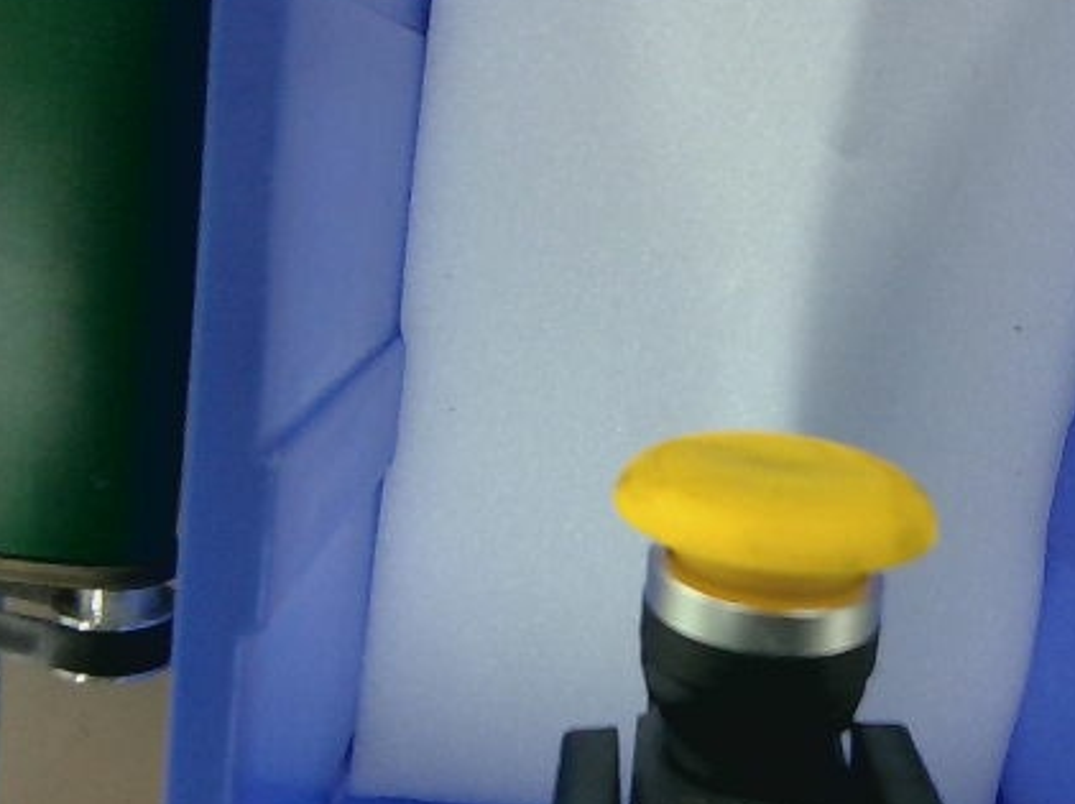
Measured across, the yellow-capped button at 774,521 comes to 3.9 centimetres.
